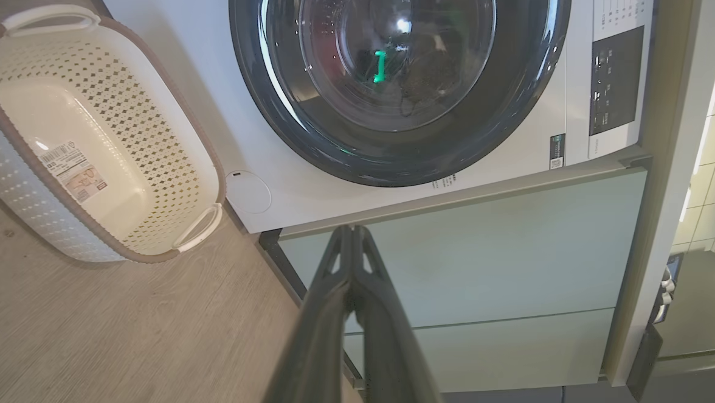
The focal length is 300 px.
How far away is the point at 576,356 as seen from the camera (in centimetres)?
86.0

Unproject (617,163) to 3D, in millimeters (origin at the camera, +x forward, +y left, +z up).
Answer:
(542, -489, 72)

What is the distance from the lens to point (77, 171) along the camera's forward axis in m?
0.431

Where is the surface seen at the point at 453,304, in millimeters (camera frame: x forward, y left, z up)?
(793, -255, -275)

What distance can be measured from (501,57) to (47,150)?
26.47 inches

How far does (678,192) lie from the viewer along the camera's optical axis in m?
0.519

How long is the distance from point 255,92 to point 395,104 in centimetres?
24.0

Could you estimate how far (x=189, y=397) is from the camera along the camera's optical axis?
53.3cm

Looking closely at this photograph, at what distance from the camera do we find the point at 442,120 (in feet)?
1.663

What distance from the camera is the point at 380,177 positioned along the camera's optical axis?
0.546 meters

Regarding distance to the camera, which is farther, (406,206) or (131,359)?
(406,206)

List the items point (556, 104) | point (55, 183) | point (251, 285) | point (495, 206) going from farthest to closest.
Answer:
point (251, 285), point (495, 206), point (556, 104), point (55, 183)

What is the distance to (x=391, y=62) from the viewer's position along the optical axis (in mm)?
499

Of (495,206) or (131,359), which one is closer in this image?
(131,359)

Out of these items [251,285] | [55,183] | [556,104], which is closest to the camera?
[55,183]

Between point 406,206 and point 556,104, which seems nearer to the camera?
point 556,104

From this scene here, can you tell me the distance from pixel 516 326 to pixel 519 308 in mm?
83

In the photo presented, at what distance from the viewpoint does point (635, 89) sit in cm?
46.0

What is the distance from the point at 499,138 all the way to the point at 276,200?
18.36 inches

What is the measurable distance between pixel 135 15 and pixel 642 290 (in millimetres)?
1198

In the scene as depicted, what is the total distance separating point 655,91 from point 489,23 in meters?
0.311

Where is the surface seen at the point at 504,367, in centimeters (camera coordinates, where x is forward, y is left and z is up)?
(93.6, -46.9, -52.9)

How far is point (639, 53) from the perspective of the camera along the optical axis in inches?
16.95
